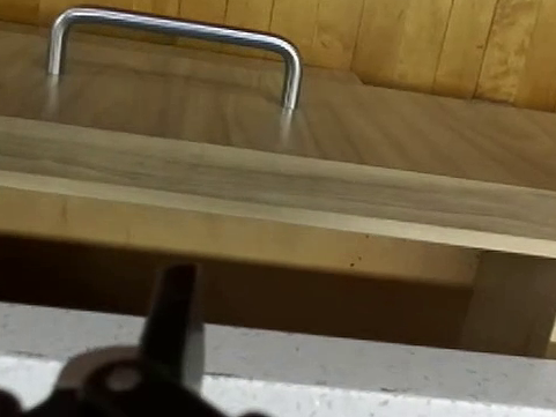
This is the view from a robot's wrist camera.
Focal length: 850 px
Can you tell how far the spot at x=332, y=341 is from the camera? Report lengths in millimeters. Leave out the unit.
315
Of the two, the spot at x=438, y=236 and the spot at x=188, y=363, which is closest to the camera?
spot at x=188, y=363
Out of the spot at x=432, y=415 and the spot at x=526, y=159, which one is the farther away?
spot at x=526, y=159
